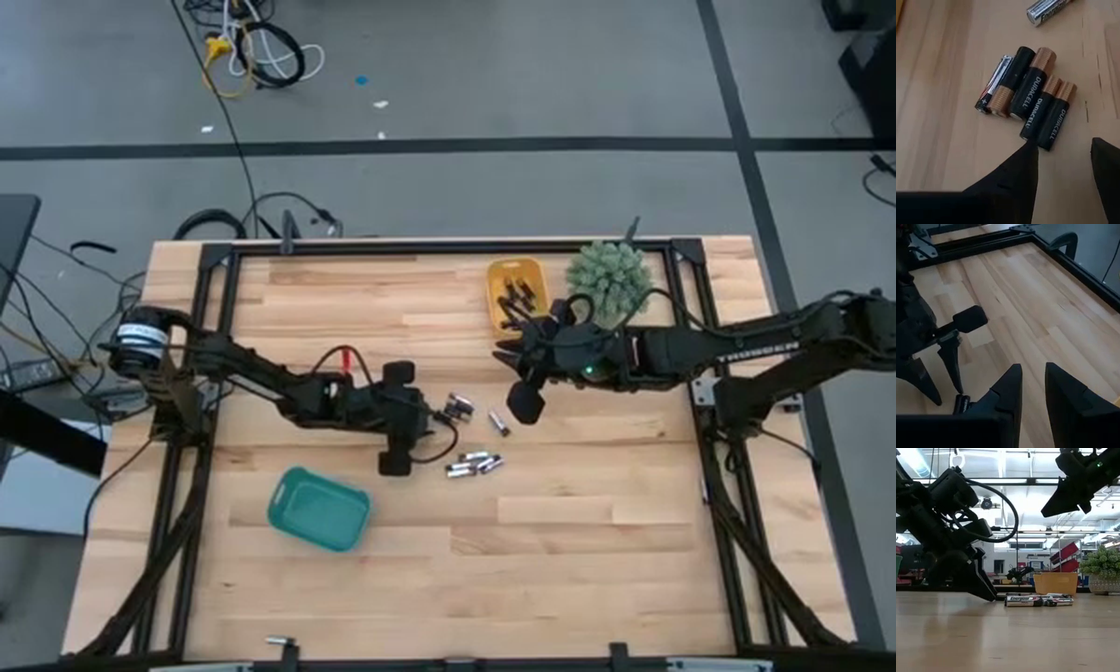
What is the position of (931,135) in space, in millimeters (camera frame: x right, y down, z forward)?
(-53, 16, 152)

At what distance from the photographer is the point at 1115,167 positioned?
69mm

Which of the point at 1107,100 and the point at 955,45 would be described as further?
the point at 955,45

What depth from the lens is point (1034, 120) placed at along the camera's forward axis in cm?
11.5

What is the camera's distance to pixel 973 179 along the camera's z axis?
0.126 meters

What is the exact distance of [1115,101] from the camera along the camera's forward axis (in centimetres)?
11.0

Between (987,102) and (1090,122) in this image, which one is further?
(987,102)

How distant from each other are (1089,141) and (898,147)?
5.31 inches

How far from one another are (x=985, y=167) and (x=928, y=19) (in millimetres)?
165

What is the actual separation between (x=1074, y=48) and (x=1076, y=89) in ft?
0.117

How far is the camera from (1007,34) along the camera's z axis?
0.544 ft

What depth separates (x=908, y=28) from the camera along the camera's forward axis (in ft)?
0.723

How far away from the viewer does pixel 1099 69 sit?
122mm

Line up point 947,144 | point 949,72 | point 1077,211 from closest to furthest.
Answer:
point 1077,211
point 947,144
point 949,72

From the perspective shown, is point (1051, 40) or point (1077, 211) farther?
point (1051, 40)

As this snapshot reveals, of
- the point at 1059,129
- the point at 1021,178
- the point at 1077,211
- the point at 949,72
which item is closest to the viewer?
the point at 1021,178

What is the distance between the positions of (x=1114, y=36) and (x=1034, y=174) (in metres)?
0.107

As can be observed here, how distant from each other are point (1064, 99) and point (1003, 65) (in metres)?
0.051

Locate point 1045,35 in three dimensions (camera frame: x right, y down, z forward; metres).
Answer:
(0.029, -0.058, 0.151)

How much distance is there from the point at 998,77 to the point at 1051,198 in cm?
8.3

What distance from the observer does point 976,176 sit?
4.97 inches

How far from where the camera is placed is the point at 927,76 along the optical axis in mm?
180

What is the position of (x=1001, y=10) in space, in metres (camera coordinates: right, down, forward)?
(-0.005, -0.090, 0.181)
